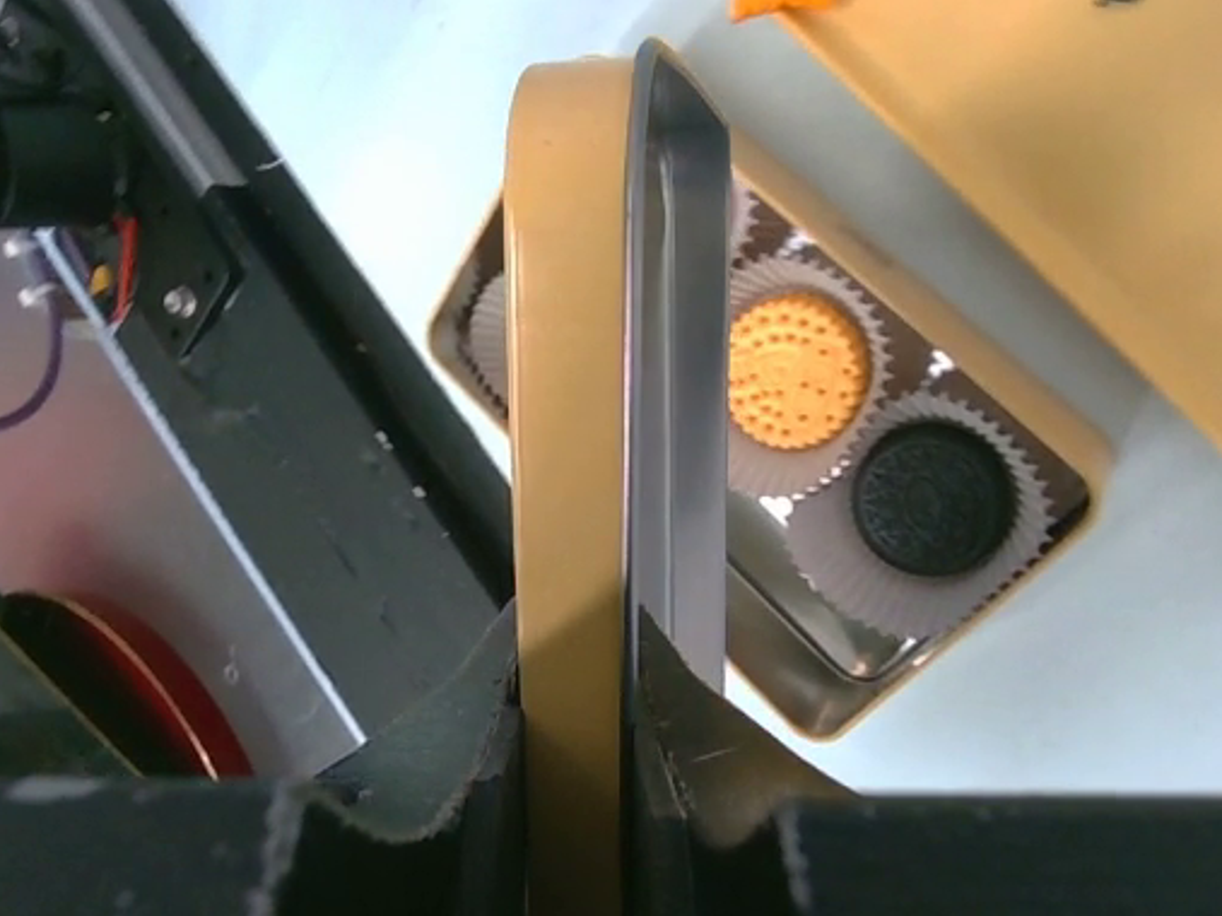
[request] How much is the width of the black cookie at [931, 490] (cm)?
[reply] 4.5 centimetres
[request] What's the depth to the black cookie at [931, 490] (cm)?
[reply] 27.6 centimetres
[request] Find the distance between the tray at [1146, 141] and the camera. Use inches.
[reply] 9.5 inches
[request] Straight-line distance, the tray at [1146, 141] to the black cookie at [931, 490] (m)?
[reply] 0.106 metres
